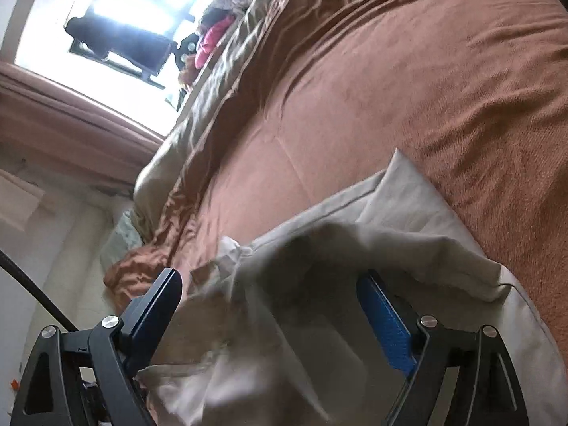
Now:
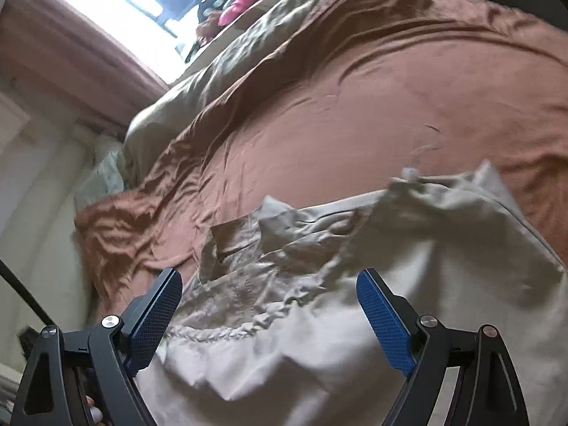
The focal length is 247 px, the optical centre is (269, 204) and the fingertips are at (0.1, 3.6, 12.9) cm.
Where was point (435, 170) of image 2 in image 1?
[353, 177]
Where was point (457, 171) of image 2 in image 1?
[373, 171]
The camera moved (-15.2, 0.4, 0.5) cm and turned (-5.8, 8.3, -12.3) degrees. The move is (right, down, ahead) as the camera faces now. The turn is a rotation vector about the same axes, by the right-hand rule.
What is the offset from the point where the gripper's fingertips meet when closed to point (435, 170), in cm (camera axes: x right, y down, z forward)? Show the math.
In image 1: (353, 177)
Lens distortion: too large to triangulate
Depth ≈ 26.5 cm
Right of the camera ≈ 21.6 cm
Down from the camera ≈ -4.4 cm
Offset = (right, down, depth) - fingertips = (21.6, -4.4, 26.5) - (0.1, 3.6, 12.9) = (21.5, -8.0, 13.6) cm
Between the fingers? no
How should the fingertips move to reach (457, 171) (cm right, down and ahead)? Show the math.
In image 1: (373, 171)
Lens distortion: too large to triangulate
Depth ≈ 23.9 cm
Right of the camera ≈ 23.3 cm
Down from the camera ≈ -4.1 cm
Offset = (right, down, depth) - fingertips = (23.3, -4.1, 23.9) - (0.1, 3.6, 12.9) = (23.2, -7.7, 11.0) cm
Between the fingers? no
